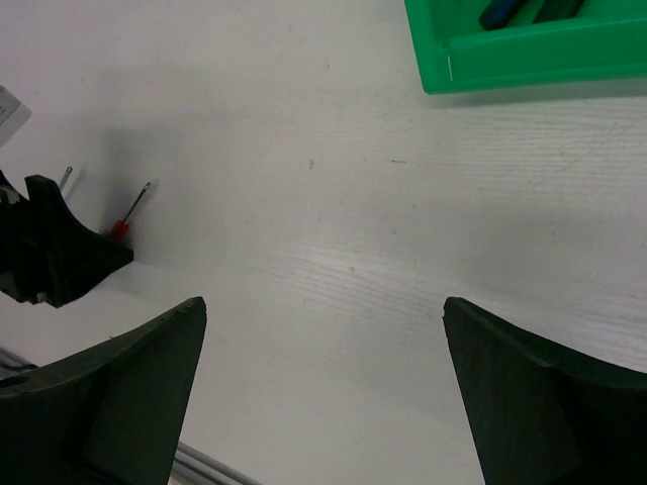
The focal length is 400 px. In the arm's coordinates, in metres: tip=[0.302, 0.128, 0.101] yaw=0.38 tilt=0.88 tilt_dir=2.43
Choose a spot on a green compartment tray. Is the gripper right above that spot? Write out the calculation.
Green compartment tray: at (601, 44)
Spot straight below the gripper: (413, 268)
Offset right in the image ≈ 0.090 m
Offset up in the image ≈ 0.104 m
Image right, in the arm's axes = (cos(yaw), sin(yaw)) = (cos(0.38), sin(0.38)) = (0.929, 0.371)
Image up, in the arm's axes = (-sin(yaw), cos(yaw)) = (-0.371, 0.929)
Move = offset right × image right + offset up × image up = 0.090 × (0.929, 0.371) + 0.104 × (-0.371, 0.929) = (0.045, 0.130) m
Target = tip + move = (0.302, 0.128) + (0.045, 0.130) = (0.347, 0.258) m
Distance to move = √(0.045² + 0.130²) = 0.138 m
Lined up (within 0.02 m)? 0.138 ≥ 0.02, so no
